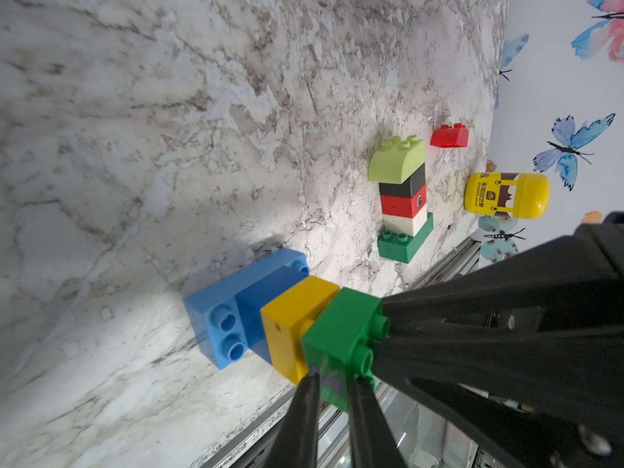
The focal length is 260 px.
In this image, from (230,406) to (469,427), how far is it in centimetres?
12.7

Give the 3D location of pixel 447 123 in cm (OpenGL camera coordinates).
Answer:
(18.1, 13.7, -33.9)

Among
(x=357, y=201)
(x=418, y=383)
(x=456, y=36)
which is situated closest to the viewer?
(x=418, y=383)

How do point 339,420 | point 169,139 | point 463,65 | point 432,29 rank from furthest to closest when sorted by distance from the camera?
1. point 463,65
2. point 432,29
3. point 339,420
4. point 169,139

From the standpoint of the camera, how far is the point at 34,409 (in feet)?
0.316

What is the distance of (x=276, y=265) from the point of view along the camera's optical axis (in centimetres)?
14.5

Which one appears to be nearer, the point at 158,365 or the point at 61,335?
the point at 61,335

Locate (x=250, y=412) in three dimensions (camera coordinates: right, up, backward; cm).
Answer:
(-3.8, -10.7, -16.9)

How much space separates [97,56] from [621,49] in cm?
78.8

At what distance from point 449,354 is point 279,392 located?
14.2 centimetres

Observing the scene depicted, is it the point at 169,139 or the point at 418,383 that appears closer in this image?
the point at 418,383

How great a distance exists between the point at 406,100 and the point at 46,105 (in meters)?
0.252

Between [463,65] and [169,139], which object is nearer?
[169,139]

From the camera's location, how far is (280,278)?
134 millimetres

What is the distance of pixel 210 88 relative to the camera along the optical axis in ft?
0.396

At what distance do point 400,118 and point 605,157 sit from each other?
1.835ft

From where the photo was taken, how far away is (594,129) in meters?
0.493

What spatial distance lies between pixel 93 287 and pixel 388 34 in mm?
247

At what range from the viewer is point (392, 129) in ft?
0.787

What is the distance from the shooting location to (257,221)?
149mm

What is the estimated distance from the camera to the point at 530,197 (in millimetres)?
403

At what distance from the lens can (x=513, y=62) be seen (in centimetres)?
56.0

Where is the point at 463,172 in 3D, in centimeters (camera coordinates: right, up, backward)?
(25.8, 9.7, -43.0)
